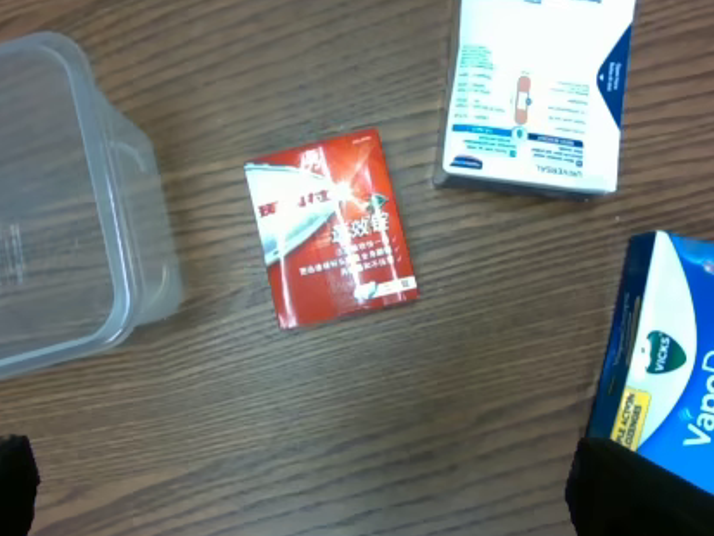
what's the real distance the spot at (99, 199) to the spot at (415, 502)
8.6 in
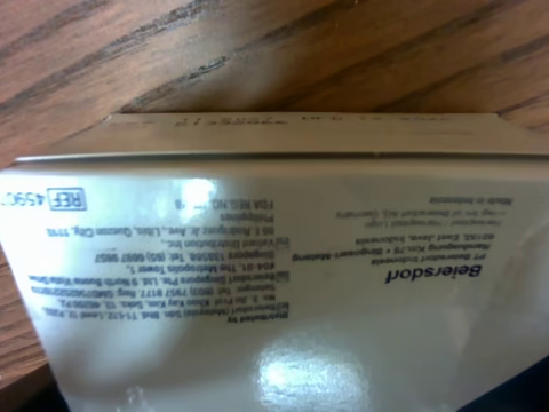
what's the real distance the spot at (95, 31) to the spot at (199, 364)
2.5 in
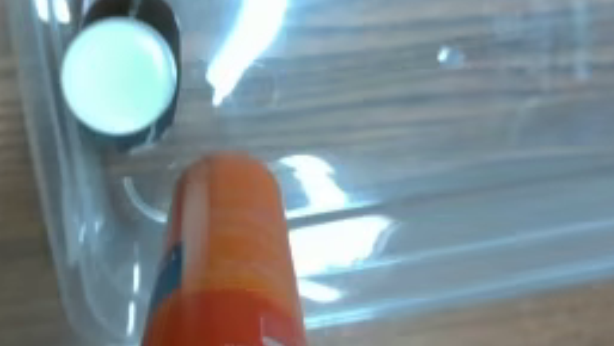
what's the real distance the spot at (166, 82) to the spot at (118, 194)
5.0 in
